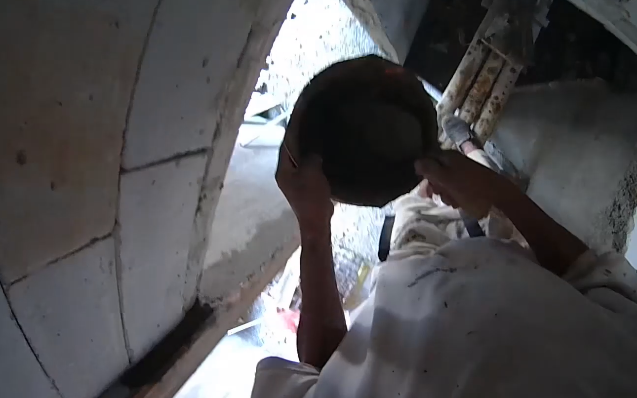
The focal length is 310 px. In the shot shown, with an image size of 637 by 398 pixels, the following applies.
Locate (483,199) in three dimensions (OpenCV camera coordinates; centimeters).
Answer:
(22.9, 0.4, 38.1)

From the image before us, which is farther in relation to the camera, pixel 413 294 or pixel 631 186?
pixel 631 186

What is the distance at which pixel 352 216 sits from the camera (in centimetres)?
311.0

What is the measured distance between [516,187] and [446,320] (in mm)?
212

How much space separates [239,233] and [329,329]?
85.4cm

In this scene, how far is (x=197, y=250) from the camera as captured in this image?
648 mm

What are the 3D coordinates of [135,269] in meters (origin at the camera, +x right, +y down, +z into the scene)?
(-0.314, 0.124, 0.441)

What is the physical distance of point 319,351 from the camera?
37.4 centimetres

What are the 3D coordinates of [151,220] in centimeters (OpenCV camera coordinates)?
(-27.4, 3.9, 44.1)

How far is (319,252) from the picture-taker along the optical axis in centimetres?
38.4

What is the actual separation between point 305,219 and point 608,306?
368 mm

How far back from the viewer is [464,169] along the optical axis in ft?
1.29

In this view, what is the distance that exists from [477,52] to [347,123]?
111.3 centimetres

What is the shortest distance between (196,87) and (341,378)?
0.41 meters

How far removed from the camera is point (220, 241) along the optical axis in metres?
1.08

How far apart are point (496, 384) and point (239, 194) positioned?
1384 mm

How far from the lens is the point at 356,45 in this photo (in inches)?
108.59

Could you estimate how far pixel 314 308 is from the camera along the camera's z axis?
1.259 ft

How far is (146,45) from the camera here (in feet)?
0.87
